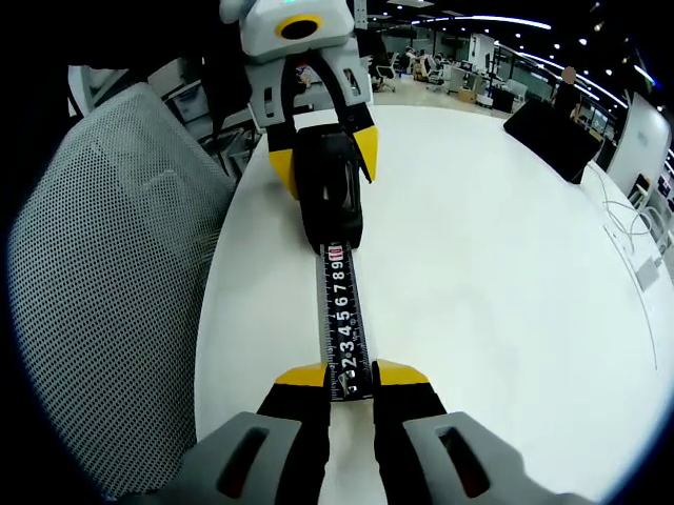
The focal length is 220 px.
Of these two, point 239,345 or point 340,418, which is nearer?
point 340,418

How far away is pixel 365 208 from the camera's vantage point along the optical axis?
210 millimetres

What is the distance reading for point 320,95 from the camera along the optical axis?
76.4cm

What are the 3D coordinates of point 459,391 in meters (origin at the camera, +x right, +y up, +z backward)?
(0.072, -0.085, -0.110)

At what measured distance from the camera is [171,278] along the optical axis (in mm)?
158

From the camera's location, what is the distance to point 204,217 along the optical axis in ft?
0.709

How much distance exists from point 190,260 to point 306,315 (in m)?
0.138

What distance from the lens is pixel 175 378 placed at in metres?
0.121

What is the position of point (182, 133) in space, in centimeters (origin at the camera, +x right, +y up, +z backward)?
(-19.0, 14.7, -17.8)

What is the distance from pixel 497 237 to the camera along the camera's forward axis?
0.182m

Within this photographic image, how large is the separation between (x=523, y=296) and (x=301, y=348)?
18.2 cm

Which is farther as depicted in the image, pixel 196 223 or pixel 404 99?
pixel 404 99

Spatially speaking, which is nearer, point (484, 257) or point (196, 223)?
point (484, 257)

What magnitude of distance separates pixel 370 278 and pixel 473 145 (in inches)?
12.63

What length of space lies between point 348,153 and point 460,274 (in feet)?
0.408

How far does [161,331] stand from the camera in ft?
0.422

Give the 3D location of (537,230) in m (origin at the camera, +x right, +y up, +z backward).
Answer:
(0.220, 0.032, -0.185)

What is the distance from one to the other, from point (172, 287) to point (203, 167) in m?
0.151

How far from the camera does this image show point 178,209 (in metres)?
0.180

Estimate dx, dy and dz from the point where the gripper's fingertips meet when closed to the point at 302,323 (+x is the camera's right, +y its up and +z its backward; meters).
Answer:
(-0.033, 0.018, -0.021)

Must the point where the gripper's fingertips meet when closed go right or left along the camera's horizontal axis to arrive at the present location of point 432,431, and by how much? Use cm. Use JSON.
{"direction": "right", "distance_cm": 2.3}

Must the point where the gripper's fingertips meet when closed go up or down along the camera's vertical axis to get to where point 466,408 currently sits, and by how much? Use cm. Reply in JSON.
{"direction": "down", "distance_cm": 3.3}

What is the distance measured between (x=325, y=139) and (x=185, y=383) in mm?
219

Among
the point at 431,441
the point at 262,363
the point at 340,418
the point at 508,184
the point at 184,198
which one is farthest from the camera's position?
the point at 508,184

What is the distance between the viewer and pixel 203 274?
196 mm

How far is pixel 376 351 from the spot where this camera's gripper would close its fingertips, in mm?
17

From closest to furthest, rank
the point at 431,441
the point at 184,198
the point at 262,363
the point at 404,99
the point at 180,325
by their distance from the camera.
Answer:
the point at 431,441 < the point at 262,363 < the point at 180,325 < the point at 184,198 < the point at 404,99
